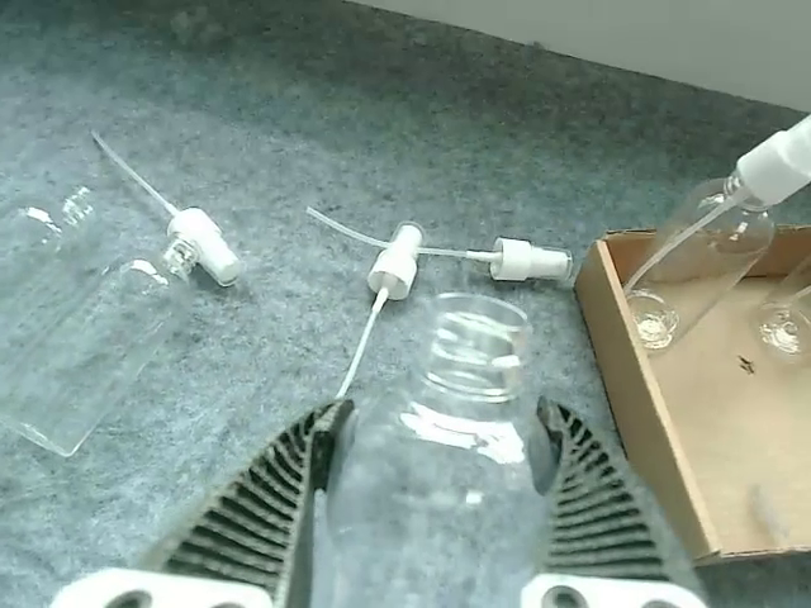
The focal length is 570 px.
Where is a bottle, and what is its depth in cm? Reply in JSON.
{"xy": [707, 246], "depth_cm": 24.7}
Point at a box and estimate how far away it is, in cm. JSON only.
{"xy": [714, 414], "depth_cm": 29.0}
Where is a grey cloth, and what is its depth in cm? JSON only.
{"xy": [257, 110], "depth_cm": 38.0}
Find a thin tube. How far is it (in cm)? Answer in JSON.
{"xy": [117, 158], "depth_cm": 34.1}
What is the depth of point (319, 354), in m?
0.289
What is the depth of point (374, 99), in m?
0.398
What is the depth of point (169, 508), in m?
0.243
